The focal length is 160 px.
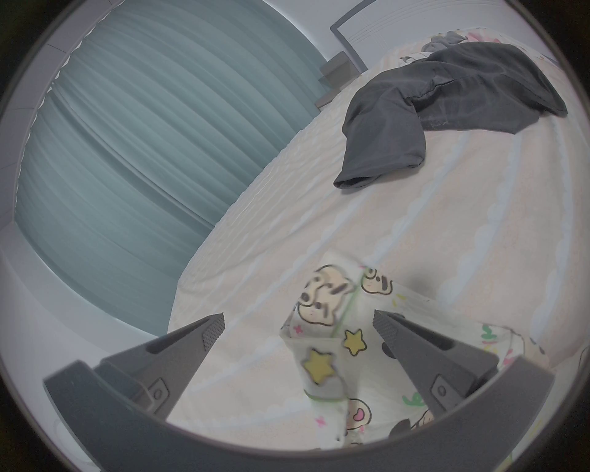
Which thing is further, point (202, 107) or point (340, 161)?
point (202, 107)

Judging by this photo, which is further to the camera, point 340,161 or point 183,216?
point 183,216

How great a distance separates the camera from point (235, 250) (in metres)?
0.435

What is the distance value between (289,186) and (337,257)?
11.80 inches

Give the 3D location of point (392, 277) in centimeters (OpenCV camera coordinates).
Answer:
(8.9, 3.8, 12.9)

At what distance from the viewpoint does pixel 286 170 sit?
0.528 metres

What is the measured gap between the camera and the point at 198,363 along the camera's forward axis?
58 mm

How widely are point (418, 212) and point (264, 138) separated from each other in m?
1.202

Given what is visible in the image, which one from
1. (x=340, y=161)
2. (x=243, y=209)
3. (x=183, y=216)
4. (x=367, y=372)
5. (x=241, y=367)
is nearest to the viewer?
(x=367, y=372)

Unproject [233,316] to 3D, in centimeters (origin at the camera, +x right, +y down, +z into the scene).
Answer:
(-11.3, 14.6, 26.1)

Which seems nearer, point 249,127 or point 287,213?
point 287,213

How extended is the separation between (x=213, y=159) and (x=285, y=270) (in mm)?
1107

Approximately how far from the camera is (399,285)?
0.115 metres

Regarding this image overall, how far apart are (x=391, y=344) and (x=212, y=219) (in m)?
1.301

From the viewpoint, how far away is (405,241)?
0.137 metres

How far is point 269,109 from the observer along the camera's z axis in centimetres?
97.1

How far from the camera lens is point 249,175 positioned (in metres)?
1.130

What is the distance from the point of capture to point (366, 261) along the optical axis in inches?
6.18

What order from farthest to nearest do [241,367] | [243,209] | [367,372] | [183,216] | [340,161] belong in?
[183,216] > [243,209] > [340,161] > [241,367] > [367,372]

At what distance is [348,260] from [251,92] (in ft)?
4.302

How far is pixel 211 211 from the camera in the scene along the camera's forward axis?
44.47 inches

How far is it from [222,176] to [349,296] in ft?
3.907

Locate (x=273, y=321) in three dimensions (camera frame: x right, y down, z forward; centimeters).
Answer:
(-2.9, 11.3, 19.4)
